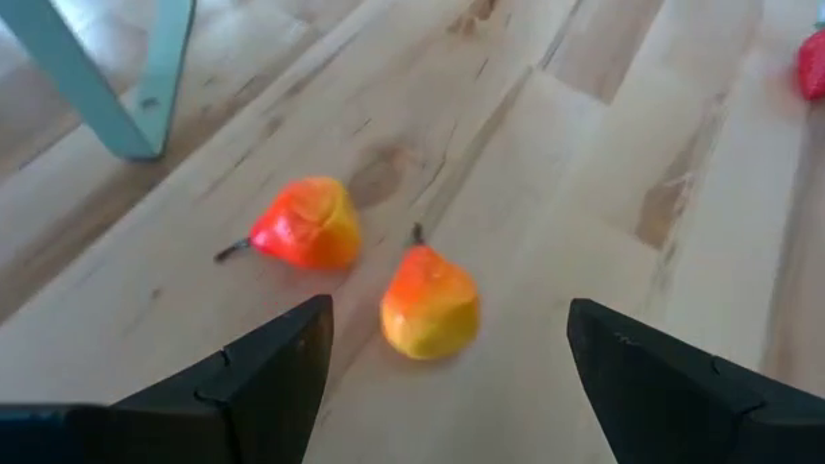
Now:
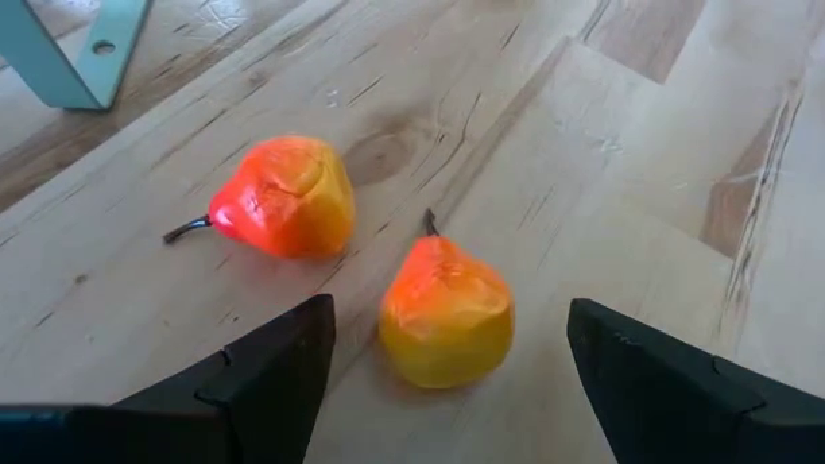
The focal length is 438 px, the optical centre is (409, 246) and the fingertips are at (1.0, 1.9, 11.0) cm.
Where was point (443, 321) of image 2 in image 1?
[428, 310]
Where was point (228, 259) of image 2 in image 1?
[265, 271]
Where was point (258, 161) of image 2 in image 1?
[286, 199]
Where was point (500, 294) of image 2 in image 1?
[470, 288]
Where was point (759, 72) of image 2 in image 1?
[693, 88]
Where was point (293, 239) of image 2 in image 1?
[315, 256]
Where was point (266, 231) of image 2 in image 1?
[295, 251]
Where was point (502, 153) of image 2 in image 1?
[475, 174]
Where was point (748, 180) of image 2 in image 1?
[677, 183]
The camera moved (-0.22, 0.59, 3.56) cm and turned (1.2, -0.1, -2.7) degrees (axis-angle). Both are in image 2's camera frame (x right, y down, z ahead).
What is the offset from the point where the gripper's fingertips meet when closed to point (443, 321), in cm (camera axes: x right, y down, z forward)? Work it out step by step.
Match in image 1: (428, 310)
Lens distortion: small
With the camera's turn undone = (428, 310) rotated by (-1.2, 0.1, 2.7) degrees = (426, 320)
Shift in x = 426 − 443 = -17 px
Pixels from centre = 426 − 409 = 17 px
Depth = (focal length × move right − pixels from centre × move ahead) ÷ shift = (438 × (-0.22) − 17 × 3.56) ÷ (-17) = (-96.36 − 60.52) ÷ (-17) = -156.88 ÷ (-17) = 9.2 cm
Right of the camera = (x − centre x) × depth ÷ focal length = (443 − 409) × 9.2 ÷ 438 = 0.7 cm
Down from the camera = (y − centre y) × depth ÷ focal length = (321 − 246) × 9.2 ÷ 438 = 1.6 cm
Offset = (right, down, depth) − fingertips = (0.7, 1.6, 9.2) − (1.0, 1.9, 11.0) = (-0.3, -0.3, -1.8) cm
Would the fingertips close on that exact spot? yes
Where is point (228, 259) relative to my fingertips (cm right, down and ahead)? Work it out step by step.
Match in image 1: (265, 271)
Lens distortion: small
With the camera's turn undone = (265, 271) rotated by (-1.2, 0.1, 2.7) degrees = (264, 273)
Shift in x = 264 − 228 = 36 px
Pixels from centre = 264 − 409 = -145 px
Depth = (focal length × move right − pixels from centre × move ahead) ÷ shift = (438 × (-0.22) − (-145) × 3.56) ÷ 36 = (-96.36 − (-516.2)) ÷ 36 = 419.84 ÷ 36 = 11.7 cm
Right of the camera = (x − centre x) × depth ÷ focal length = (228 − 409) × 11.7 ÷ 438 = -4.8 cm
Down from the camera = (y − centre y) × depth ÷ focal length = (259 − 246) × 11.7 ÷ 438 = 0.3 cm
Offset = (right, down, depth) − fingertips = (-4.8, 0.3, 11.7) − (1.0, 1.9, 11.0) = (-5.8, -1.6, 0.7) cm
Would the fingertips close on that exact spot? no
